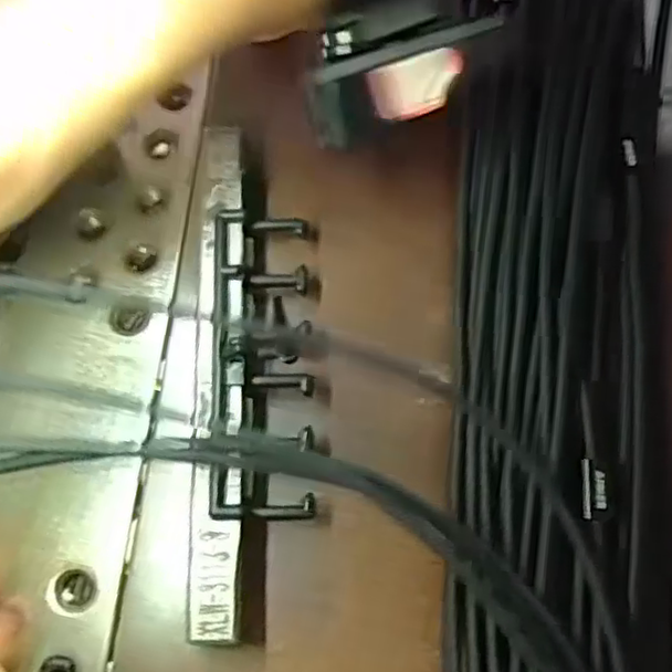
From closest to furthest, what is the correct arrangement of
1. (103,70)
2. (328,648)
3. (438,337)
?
(103,70)
(328,648)
(438,337)

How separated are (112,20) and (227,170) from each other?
70 millimetres

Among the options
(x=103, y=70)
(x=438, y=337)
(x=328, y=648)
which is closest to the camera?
(x=103, y=70)

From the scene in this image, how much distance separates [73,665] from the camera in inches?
8.95

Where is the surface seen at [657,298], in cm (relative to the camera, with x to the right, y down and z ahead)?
(12.9, -1.5, 28.9)

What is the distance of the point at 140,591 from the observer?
234mm

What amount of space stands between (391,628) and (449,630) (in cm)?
1.8

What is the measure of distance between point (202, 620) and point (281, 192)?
0.155 metres

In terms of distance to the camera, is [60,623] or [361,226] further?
[361,226]

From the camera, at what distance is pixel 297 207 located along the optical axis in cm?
27.6

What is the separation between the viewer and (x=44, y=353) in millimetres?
259

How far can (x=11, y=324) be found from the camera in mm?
262

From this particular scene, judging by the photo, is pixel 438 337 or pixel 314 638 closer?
pixel 314 638

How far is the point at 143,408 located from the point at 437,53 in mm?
155

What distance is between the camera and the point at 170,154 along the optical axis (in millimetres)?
287

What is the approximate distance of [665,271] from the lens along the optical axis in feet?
0.958

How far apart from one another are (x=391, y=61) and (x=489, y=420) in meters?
0.116

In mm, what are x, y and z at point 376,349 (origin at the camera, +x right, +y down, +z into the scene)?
(14, 5, 256)

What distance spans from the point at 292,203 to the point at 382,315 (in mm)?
57

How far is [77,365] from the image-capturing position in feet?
0.847

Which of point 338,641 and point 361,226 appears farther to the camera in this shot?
point 361,226

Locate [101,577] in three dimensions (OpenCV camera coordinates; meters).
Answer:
(-0.077, 0.079, 0.235)

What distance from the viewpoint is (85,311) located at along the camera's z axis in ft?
0.870
